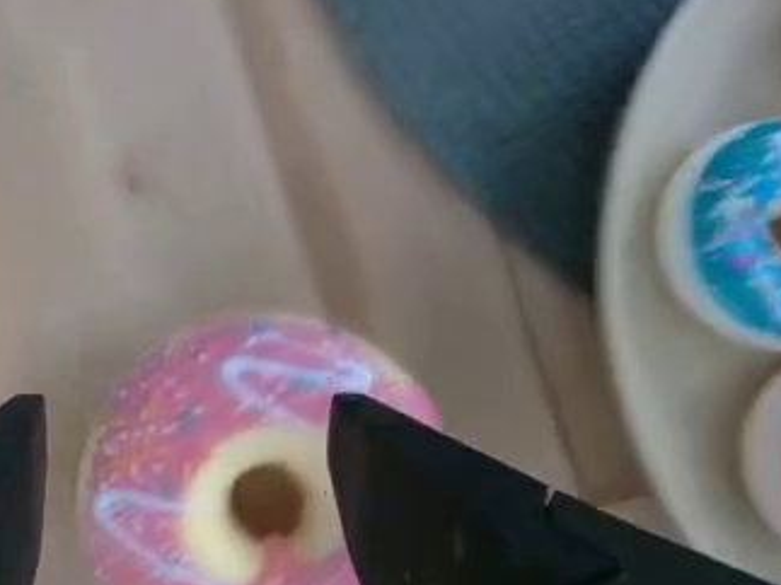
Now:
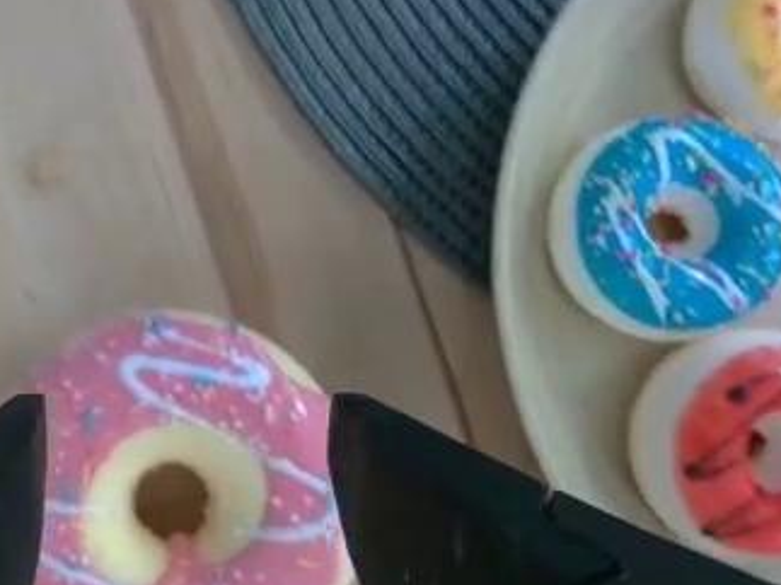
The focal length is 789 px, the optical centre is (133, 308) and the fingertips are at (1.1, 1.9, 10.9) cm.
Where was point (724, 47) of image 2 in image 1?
out of view
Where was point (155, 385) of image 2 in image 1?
[257, 386]
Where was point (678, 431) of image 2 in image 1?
out of view
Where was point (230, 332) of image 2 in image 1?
[332, 335]
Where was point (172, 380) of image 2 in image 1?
[274, 381]
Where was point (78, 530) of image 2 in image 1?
[178, 528]
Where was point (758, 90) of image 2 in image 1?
out of view
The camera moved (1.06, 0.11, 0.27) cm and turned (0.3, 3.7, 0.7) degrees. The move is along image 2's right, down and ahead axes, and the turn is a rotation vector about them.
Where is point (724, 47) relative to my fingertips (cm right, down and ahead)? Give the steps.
In image 1: out of view, so can't triangulate
Depth by eye ~ 17.4 cm
Right of the camera ~ 13.2 cm
Down from the camera ~ -5.9 cm
Offset = (right, down, depth) - fingertips = (13.2, -5.9, 17.4) - (1.1, 1.9, 10.9) = (12.1, -7.8, 6.5) cm
Is that point where the fingertips would close? no
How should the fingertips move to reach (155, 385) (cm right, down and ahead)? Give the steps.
In image 1: (257, 386)
Lens distortion: small
Without the rotation = (257, 386) rotated by (-0.3, -3.7, -0.7) degrees = (206, 388)
Disparity in x = 206 - 155 = 51 px
Pixels from centre = 206 - 133 = 73 px
Depth = (focal length * move right - pixels from centre * move ahead) / disparity = (789 * 1.06 - 73 * 0.27) / 51 = (836.34 - 19.71) / 51 = 816.63 / 51 = 16.0 cm
Right of the camera = (x - centre x) * depth / focal length = (155 - 133) * 16.0 / 789 = 0.4 cm
Down from the camera = (y - centre y) * depth / focal length = (385 - 308) * 16.0 / 789 = 1.6 cm
Offset = (right, down, depth) - fingertips = (0.4, 1.6, 16.0) - (1.1, 1.9, 10.9) = (-0.7, -0.3, 5.1) cm
Is that point where the fingertips would close? no
